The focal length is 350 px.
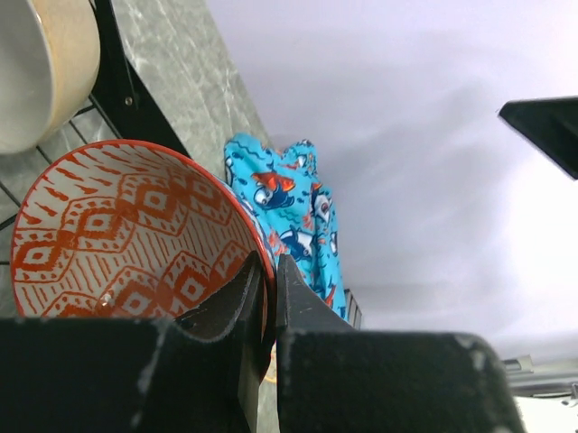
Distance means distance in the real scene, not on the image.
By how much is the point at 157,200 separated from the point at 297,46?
1.692ft

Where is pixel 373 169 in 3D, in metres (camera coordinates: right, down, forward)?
(0.157, -0.091, 0.648)

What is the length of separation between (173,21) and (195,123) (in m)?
0.151

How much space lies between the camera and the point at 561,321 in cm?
68.5

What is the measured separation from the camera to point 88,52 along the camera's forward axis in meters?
0.182

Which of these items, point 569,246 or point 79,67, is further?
point 569,246

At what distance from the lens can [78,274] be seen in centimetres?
17.1

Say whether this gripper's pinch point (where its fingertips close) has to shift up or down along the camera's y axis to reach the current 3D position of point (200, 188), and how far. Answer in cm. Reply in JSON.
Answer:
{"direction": "up", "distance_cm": 3.1}

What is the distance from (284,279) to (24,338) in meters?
0.080

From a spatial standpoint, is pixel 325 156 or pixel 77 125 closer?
pixel 77 125

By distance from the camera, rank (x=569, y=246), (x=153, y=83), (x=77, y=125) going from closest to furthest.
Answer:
(x=77, y=125)
(x=153, y=83)
(x=569, y=246)

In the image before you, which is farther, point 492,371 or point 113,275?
point 113,275

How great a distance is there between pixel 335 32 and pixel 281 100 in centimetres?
14.1

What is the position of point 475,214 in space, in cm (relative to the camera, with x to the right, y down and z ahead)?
(34.0, -0.8, 63.6)

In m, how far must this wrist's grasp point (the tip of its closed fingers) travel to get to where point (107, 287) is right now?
0.090

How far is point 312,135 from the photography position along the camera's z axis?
647mm

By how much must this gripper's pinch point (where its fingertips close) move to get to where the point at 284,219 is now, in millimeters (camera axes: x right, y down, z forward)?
(2, -16, 387)

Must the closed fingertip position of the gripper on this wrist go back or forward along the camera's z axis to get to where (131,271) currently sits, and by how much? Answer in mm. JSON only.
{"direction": "forward", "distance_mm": 29}

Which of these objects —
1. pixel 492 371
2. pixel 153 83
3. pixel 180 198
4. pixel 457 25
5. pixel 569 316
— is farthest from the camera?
pixel 569 316

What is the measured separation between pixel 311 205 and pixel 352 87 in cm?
21.5

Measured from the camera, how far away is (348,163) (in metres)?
0.654

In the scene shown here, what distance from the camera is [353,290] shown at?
0.770 m

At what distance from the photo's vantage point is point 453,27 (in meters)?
0.527

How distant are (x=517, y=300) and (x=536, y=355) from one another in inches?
5.93

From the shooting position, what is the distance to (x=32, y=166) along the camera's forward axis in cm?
23.7

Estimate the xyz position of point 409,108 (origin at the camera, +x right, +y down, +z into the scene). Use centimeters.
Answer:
(20.5, -18.5, 59.1)

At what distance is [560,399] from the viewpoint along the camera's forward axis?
0.670 meters
